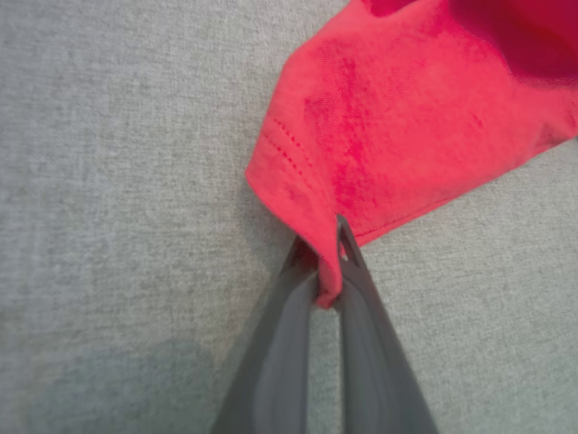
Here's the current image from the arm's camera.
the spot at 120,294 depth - 7.9 centimeters.
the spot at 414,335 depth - 9.8 centimeters.
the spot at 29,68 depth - 8.8 centimeters.
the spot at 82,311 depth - 7.5 centimeters.
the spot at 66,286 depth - 7.6 centimeters.
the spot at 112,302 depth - 7.8 centimeters.
